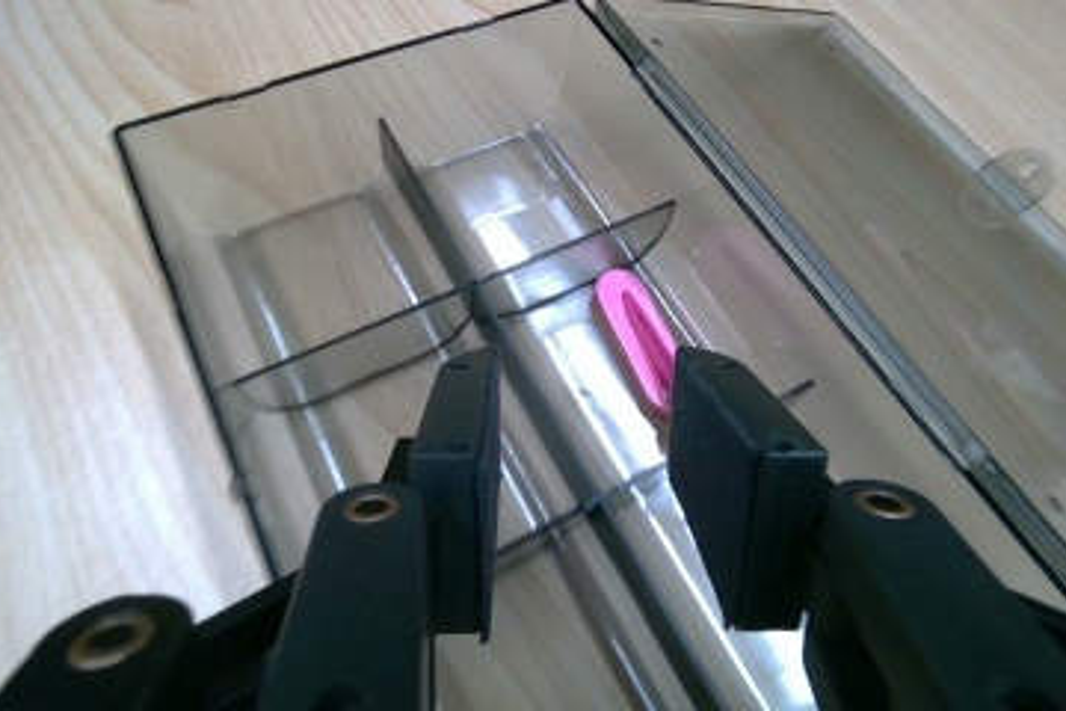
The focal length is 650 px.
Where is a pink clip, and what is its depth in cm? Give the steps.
Position in the image: (632, 312)
Edges: (623, 351), (668, 328)
Size in the image = √((668 − 623)² + (351 − 328)²) = 51 px
Physical size ≈ 1.5 cm
Distance = focal length × physical size ÷ size in the image = 650 × 1.5 ÷ 51 = 19.1 cm
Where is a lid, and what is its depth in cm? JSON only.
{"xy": [1011, 342], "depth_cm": 19.3}
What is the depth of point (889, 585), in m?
0.056
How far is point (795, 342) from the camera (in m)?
0.185
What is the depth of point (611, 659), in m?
0.145
